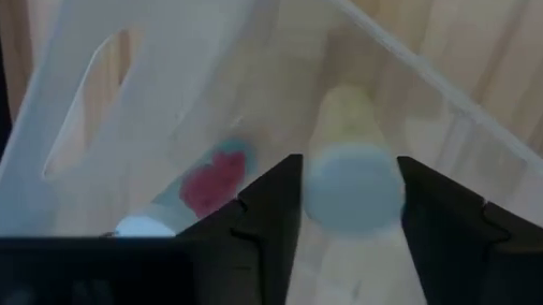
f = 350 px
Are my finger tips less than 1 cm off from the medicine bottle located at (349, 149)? no
